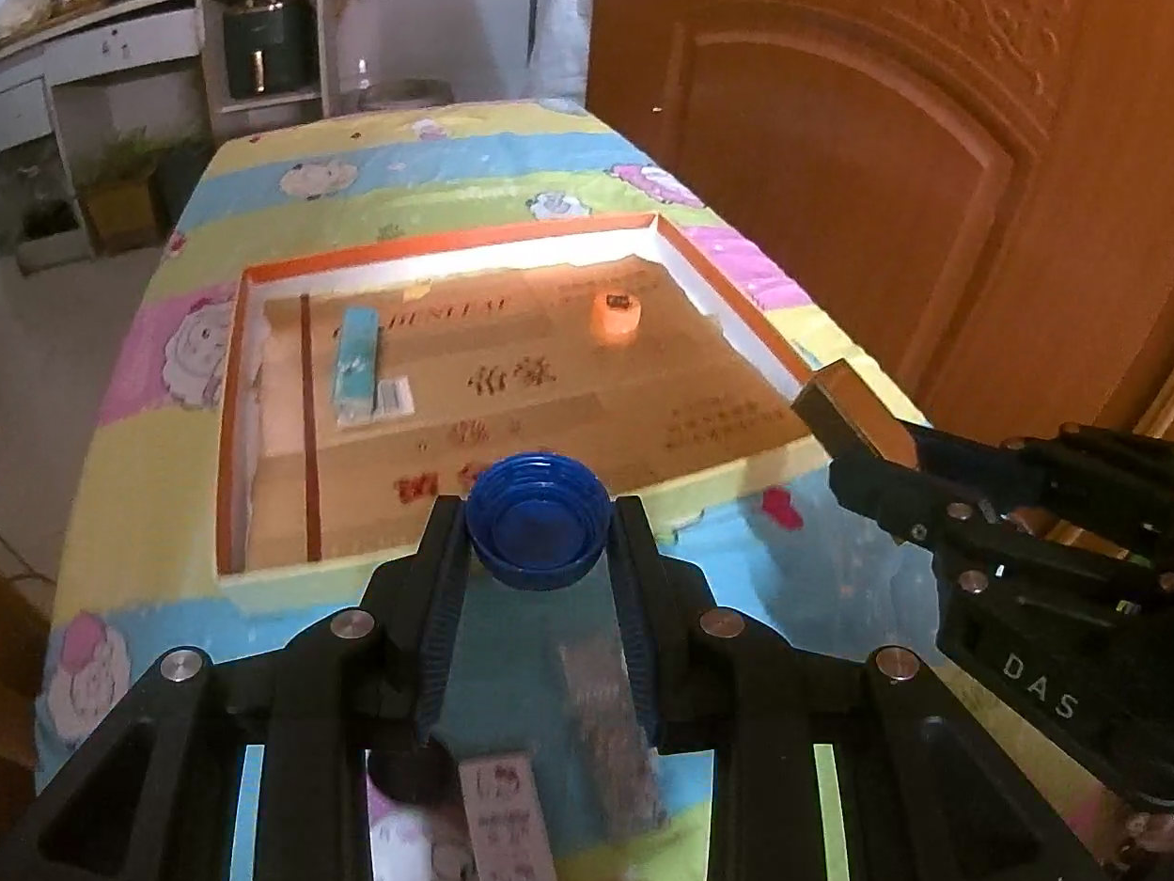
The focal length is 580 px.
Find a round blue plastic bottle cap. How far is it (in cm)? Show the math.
Position in the image: (537, 519)
Endpoints: (466, 521), (610, 521)
Size in the image = 610 - 466 = 144 px
True size ≈ 2.9 cm
Depth = focal length * true size / size in the image = 580 * 2.9 / 144 = 11.7 cm
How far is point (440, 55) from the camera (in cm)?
178.1
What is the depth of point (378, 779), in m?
0.152
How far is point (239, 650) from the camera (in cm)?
18.8
